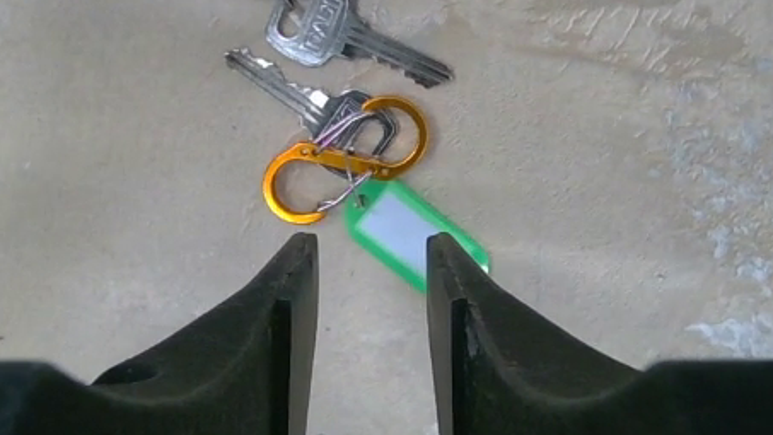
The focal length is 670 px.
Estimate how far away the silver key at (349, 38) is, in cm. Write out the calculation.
Real span ≈ 5.1 cm
Edges: (277, 2), (438, 83)
Span in pixels = sqrt((438 - 277)^2 + (83 - 2)^2) = 180 px
Distance from the camera = focal length * real span / span in pixels = 670 * 5.1 / 180 = 19.0 cm
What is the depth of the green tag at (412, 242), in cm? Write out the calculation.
Real span ≈ 2.2 cm
Edges: (392, 268), (438, 211)
Span in pixels = sqrt((438 - 392)^2 + (268 - 211)^2) = 73 px
Distance from the camera = focal length * real span / span in pixels = 670 * 2.2 / 73 = 20.2 cm
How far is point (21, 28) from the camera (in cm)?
19.6
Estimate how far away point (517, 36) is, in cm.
18.6
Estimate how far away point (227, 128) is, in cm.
19.7
